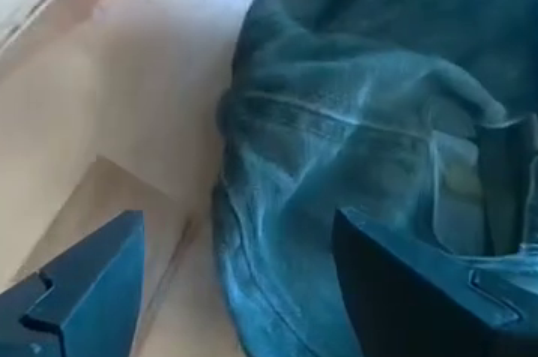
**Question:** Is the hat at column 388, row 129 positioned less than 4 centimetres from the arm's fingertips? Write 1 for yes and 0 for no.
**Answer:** 0

